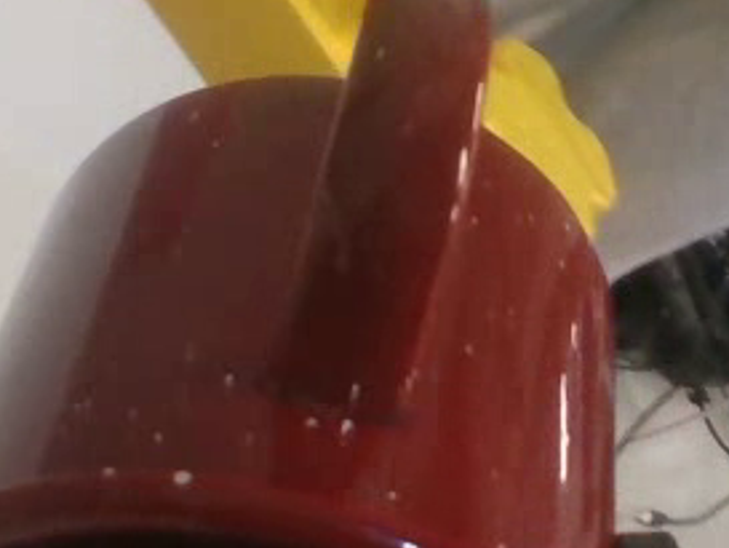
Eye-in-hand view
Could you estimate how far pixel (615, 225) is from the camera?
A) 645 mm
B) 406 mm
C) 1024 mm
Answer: C
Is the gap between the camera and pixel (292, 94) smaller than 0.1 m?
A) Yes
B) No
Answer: B
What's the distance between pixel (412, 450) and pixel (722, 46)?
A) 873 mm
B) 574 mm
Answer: A
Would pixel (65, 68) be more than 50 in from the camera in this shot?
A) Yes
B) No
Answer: B
